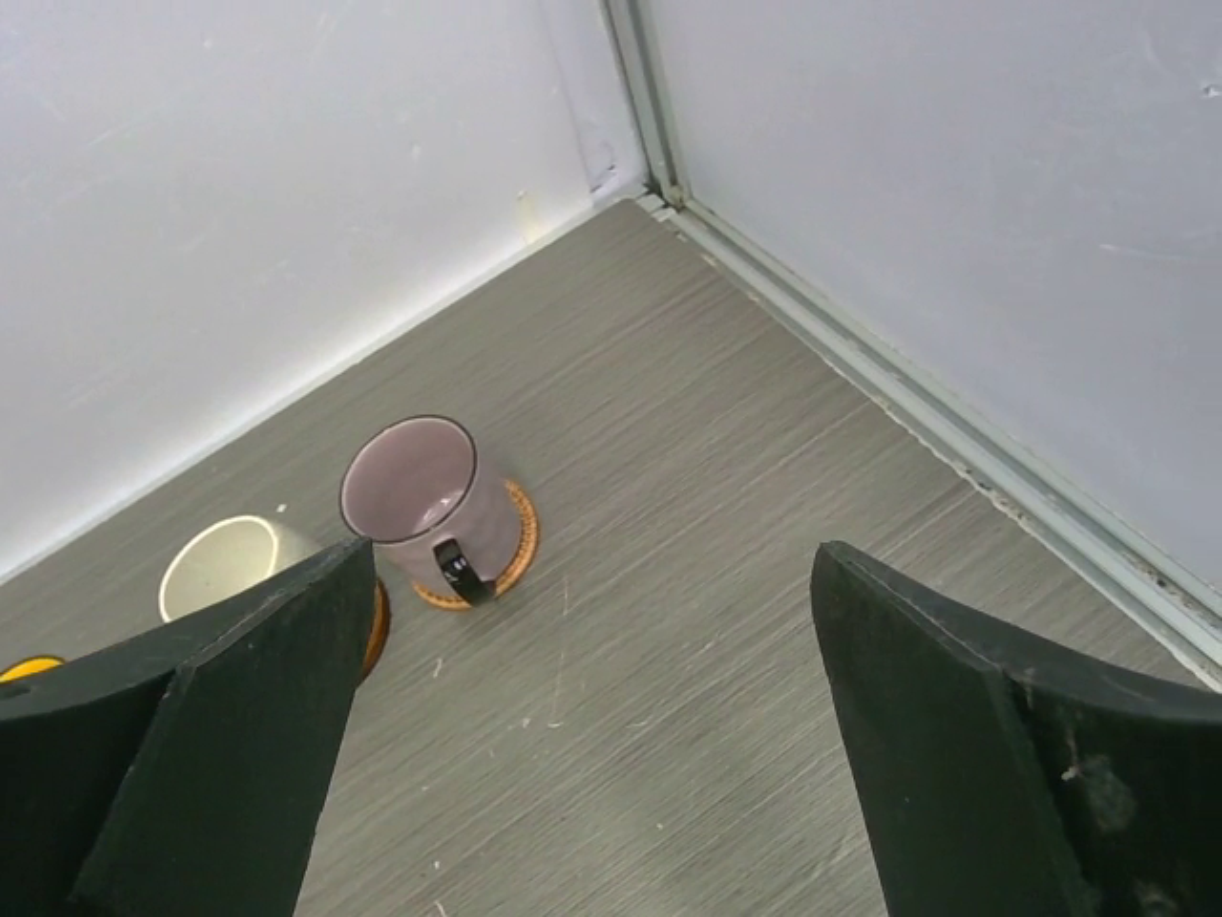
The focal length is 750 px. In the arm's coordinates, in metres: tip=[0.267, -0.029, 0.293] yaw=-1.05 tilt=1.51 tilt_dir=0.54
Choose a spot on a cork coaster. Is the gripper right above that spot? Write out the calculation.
Cork coaster: at (527, 545)
Spot straight below the gripper: (763, 829)
Offset right in the picture ≈ -0.133 m
Offset up in the picture ≈ 0.179 m
Picture right, in the arm's axes = (cos(yaw), sin(yaw)) = (cos(-1.05), sin(-1.05)) = (0.498, -0.867)
Picture up, in the arm's axes = (-sin(yaw), cos(yaw)) = (0.867, 0.498)
Move = offset right × picture right + offset up × picture up = -0.133 × (0.498, -0.867) + 0.179 × (0.867, 0.498) = (0.089, 0.204) m
New position = tip + move = (0.267, -0.029) + (0.089, 0.204) = (0.356, 0.175) m
Distance to move = √(0.089² + 0.204²) = 0.223 m
Lined up (within 0.02 m)? 0.223 ≥ 0.02, so no
